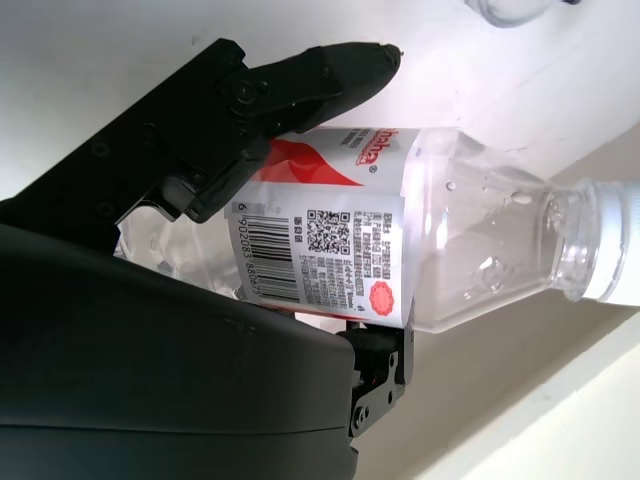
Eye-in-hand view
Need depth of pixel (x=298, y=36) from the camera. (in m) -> 0.201 meters
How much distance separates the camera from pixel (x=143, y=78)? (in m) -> 0.172 meters
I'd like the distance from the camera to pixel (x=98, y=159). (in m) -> 0.068 meters
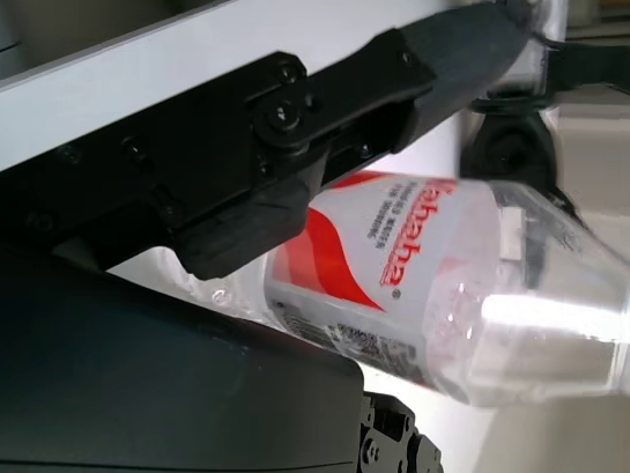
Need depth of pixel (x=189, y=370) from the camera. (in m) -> 0.062 meters
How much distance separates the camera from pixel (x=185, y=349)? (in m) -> 0.061 meters
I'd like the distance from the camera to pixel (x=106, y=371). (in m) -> 0.054 meters
